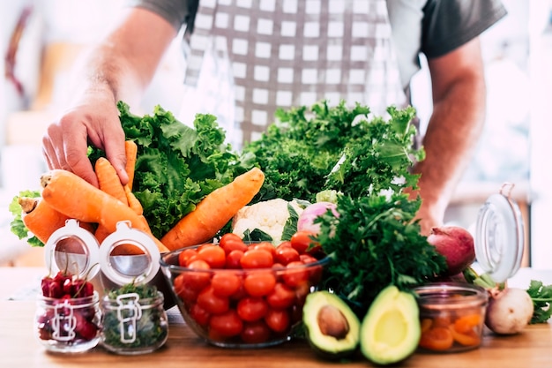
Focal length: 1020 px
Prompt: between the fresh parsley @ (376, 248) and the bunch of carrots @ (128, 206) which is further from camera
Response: the bunch of carrots

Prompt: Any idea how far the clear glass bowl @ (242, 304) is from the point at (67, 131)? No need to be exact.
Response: 0.4m

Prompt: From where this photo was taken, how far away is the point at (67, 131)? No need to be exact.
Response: 1.5m

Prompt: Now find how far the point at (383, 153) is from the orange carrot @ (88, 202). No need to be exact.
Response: 0.5m

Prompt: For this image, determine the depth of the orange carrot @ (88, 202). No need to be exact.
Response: 1.4m

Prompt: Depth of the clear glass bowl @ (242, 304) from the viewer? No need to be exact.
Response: 1.2m

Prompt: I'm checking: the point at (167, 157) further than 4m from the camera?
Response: no

